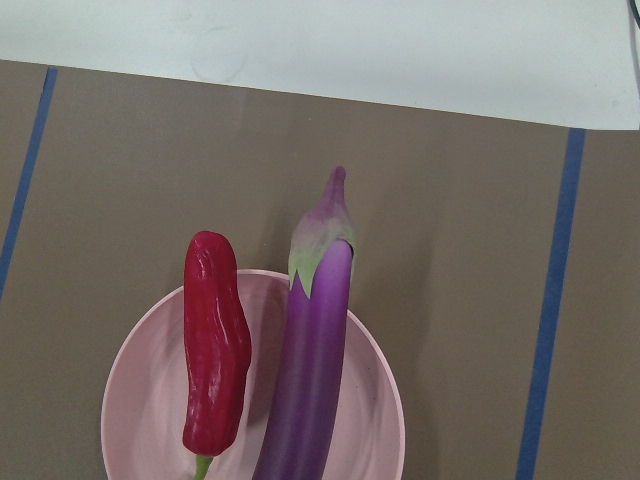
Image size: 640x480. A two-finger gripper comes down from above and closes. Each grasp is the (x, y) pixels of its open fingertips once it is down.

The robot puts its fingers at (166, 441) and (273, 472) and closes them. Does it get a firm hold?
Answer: No

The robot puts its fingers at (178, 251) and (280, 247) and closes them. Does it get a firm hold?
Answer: No

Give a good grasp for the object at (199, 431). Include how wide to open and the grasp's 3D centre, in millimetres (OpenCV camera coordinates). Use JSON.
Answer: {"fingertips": [[176, 334], [285, 348]], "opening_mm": 76, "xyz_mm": [-59, 65, 305]}

